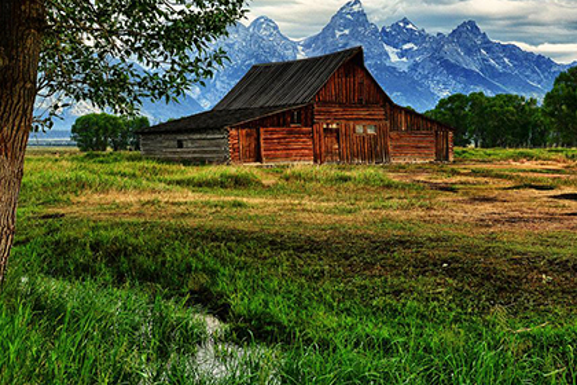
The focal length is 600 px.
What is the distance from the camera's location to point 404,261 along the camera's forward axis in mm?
12184

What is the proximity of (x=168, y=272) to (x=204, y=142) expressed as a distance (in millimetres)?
33630

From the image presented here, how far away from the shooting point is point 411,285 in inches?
412

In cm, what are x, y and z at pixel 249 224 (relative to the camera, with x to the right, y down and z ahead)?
(-113, 92, 1767)

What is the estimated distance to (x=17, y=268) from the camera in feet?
38.4

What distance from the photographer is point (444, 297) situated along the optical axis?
9629 millimetres

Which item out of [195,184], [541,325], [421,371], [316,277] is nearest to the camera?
[421,371]

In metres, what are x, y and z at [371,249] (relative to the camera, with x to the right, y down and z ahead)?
(1.86, 1.26, 13.53)

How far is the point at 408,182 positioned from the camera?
31311 mm

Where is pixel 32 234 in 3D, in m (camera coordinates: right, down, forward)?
(-7.25, 1.16, 17.39)

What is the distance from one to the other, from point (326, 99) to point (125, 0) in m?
38.7

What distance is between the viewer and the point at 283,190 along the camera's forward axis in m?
27.9

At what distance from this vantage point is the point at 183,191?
27.8 m

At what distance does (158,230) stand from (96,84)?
8.55m

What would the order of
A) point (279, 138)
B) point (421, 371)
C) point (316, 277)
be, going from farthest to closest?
point (279, 138) > point (316, 277) > point (421, 371)

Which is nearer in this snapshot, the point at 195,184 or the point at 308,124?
the point at 195,184

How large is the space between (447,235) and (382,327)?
716 centimetres

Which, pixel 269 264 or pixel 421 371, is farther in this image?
pixel 269 264

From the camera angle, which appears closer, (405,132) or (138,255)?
(138,255)

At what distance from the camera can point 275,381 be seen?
6.46 m

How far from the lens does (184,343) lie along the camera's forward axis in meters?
8.31

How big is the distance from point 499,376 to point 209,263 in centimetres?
768

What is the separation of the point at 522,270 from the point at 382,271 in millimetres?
2541
